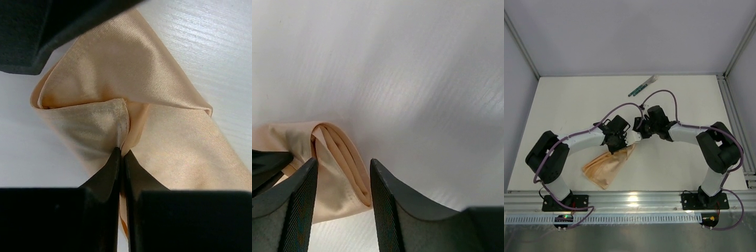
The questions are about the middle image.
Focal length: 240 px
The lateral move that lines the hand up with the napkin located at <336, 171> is 5 millimeters left.
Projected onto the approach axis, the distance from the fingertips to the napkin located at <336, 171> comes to 12 millimeters.
